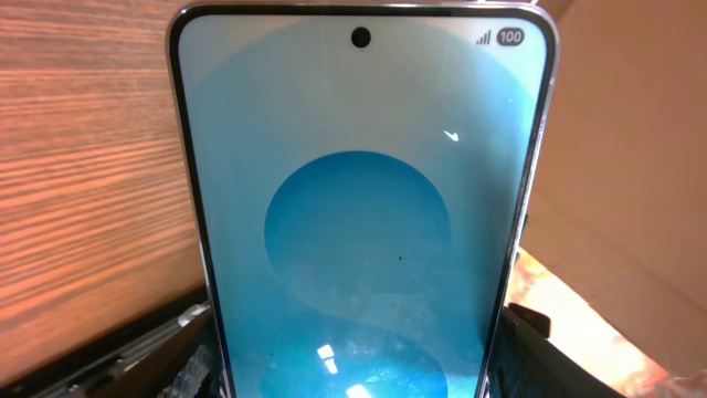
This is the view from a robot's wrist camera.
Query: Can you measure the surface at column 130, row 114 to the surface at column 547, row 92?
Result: 7.7 in
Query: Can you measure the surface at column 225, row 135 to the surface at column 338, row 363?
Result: 2.4 in
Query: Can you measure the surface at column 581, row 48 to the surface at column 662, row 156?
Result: 9.3 in
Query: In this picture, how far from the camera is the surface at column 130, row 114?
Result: 7.3 in
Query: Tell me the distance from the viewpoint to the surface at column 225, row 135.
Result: 2.7 in
